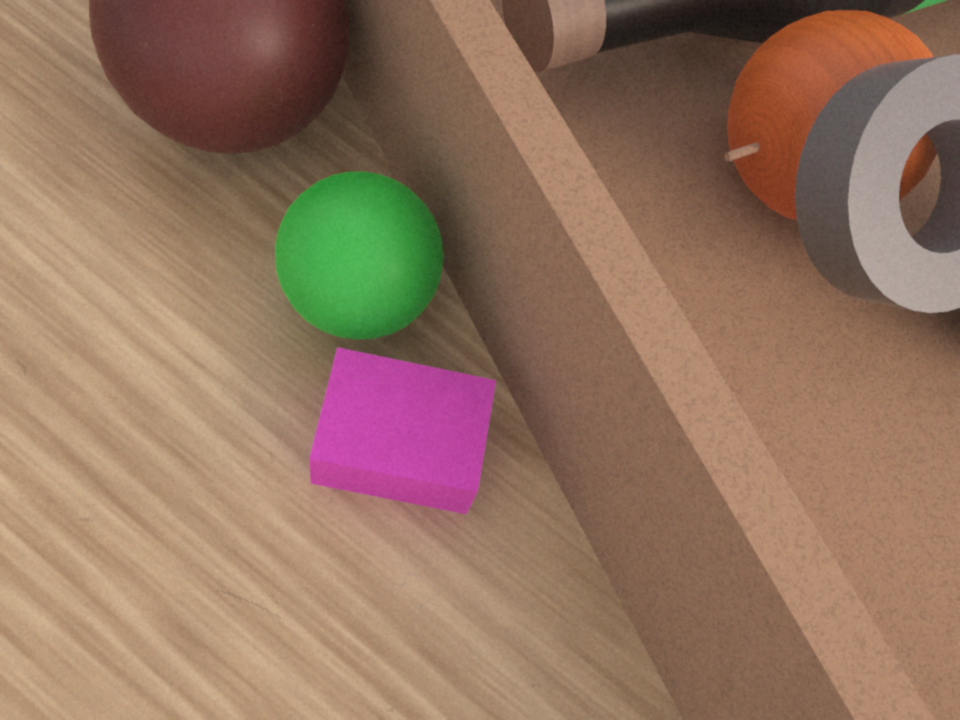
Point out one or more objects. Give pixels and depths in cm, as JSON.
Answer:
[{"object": "block", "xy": [402, 431], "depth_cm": 22.4}]

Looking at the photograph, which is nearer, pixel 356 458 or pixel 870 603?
pixel 356 458

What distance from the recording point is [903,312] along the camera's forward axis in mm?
282

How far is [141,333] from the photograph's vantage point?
0.246 meters

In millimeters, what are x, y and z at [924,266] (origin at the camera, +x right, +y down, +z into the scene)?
(109, -23, 230)

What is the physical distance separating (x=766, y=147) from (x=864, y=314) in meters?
0.061

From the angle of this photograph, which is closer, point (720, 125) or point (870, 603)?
point (870, 603)

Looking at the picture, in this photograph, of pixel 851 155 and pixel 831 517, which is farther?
pixel 831 517

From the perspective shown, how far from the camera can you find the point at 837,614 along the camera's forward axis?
16.3 cm

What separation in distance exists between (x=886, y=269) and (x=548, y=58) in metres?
0.108

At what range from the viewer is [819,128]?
0.230 metres

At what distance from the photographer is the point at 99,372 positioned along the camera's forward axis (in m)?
0.240

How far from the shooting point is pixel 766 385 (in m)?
0.264

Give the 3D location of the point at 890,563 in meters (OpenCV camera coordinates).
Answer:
(0.108, 0.054, 0.247)

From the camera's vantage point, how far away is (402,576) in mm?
230

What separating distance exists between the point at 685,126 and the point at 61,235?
189 millimetres

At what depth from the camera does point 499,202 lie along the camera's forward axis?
21.5cm
